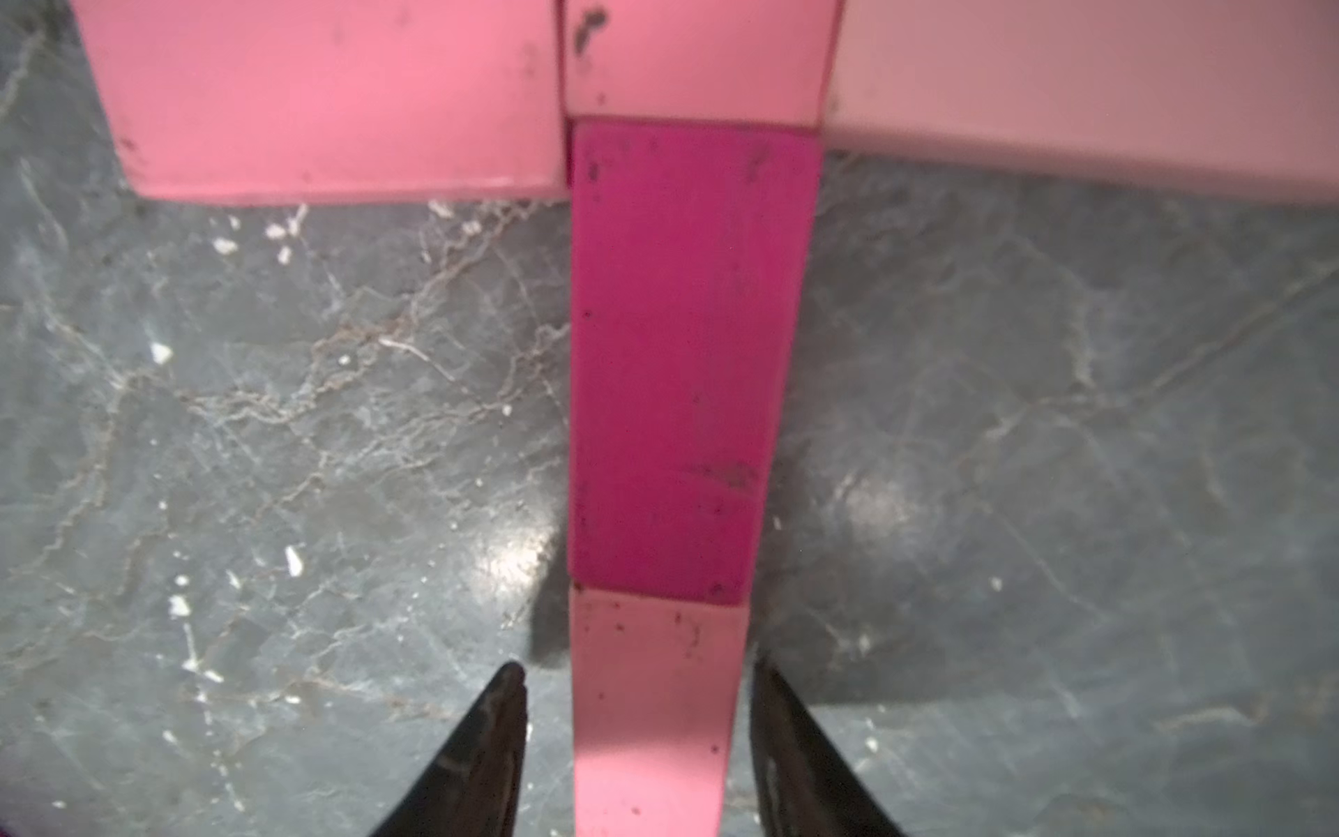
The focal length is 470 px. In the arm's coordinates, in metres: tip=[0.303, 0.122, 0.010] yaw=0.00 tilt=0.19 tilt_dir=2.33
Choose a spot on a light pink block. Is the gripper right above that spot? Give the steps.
Light pink block: pixel (651, 710)
Spot straight below the gripper: (648, 686)
Offset right in the image ≈ 0.002 m
Offset up in the image ≈ 0.009 m, ignoring height (the point only appears below the landing spot because of the viewpoint)
Image right, in the arm's axes = (cos(yaw), sin(yaw)) = (cos(0.00), sin(0.00)) = (1.000, 0.000)
Image up, in the arm's axes = (-sin(yaw), cos(yaw)) = (0.000, 1.000)
Move = offset right · image right + offset up · image up = 0.002 · (1.000, 0.000) + 0.009 · (0.000, 1.000) = (0.002, 0.009) m
Target = tip + move = (0.303, 0.122) + (0.002, 0.009) = (0.305, 0.131) m
Length of the move = √(0.002² + 0.009²) = 0.009 m
Lined up (within 0.02 m)? 0.009 < 0.02, so yes
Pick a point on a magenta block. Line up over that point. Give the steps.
Magenta block: pixel (682, 362)
Spot straight below the gripper: (648, 686)
Offset right in the image ≈ 0.006 m
Offset up in the image ≈ 0.066 m
Image right, in the arm's axes = (cos(yaw), sin(yaw)) = (cos(0.00), sin(0.00)) = (1.000, 0.000)
Image up, in the arm's axes = (-sin(yaw), cos(yaw)) = (0.000, 1.000)
Move = offset right · image right + offset up · image up = 0.006 · (1.000, 0.000) + 0.066 · (0.000, 1.000) = (0.006, 0.066) m
Target = tip + move = (0.303, 0.122) + (0.006, 0.066) = (0.309, 0.188) m
Length of the move = √(0.006² + 0.066²) = 0.066 m
Already lined up (within 0.02 m)? 0.066 ≥ 0.02, so no
